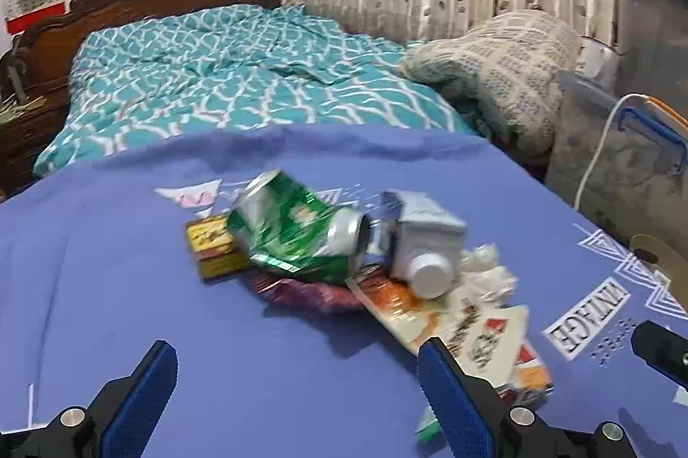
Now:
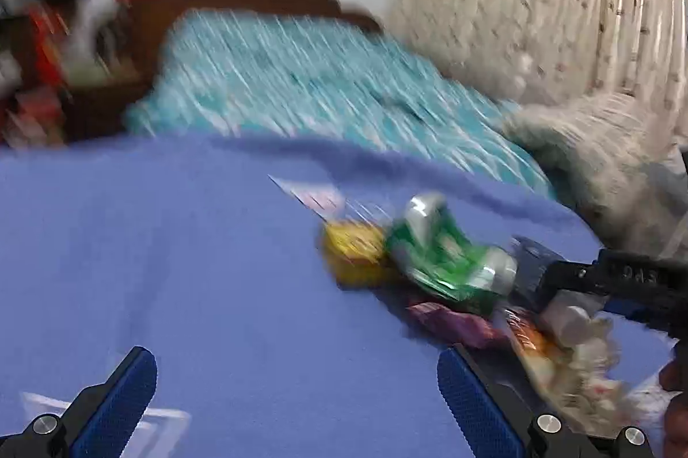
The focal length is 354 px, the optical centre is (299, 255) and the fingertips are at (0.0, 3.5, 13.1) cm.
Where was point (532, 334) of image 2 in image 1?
[395, 289]
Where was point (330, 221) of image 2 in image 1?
[195, 219]
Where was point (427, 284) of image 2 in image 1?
[264, 263]
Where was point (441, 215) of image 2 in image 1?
[289, 188]
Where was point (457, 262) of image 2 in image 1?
[306, 232]
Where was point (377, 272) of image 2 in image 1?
[233, 259]
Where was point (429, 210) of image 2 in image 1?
[259, 188]
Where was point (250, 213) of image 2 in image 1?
[128, 229]
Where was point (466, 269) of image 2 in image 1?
[311, 238]
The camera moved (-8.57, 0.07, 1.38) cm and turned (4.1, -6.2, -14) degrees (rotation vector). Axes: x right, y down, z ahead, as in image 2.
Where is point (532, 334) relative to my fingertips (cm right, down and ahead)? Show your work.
Same point in image 1: (395, 289)
Lens distortion: too large to triangulate
Depth by eye: about 20.8 cm
Right of the camera: about 16.6 cm
Down from the camera: about 5.6 cm
From the fingertips = (right, down, depth) - fingertips = (16.6, 5.6, 20.8) - (0.0, 3.5, 13.1) = (16.6, 2.1, 7.7) cm
Would the fingertips close on that exact spot? no
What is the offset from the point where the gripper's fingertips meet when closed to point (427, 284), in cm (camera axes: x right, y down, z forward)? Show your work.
Same point in image 1: (264, 263)
Lens distortion: small
Without the rotation = (264, 263) rotated by (-4.1, 6.2, 14) degrees = (298, 284)
Parallax in x = 298 - 427 = -129 px
Pixels from centre = 298 - 299 = -1 px
Depth = (focal length * move right - pixels from centre * move ahead) / parallax = (354 * (-8.57) - (-1) * 1.38) / (-129) = (-3033.78 - (-1.38)) / (-129) = -3032.4 / (-129) = 23.5 cm
Right of the camera: about 8.9 cm
Down from the camera: about 2.0 cm
From the fingertips = (right, down, depth) - fingertips = (8.9, 2.0, 23.5) - (0.0, 3.5, 13.1) = (8.9, -1.5, 10.4) cm
Would the fingertips close on that exact spot? no
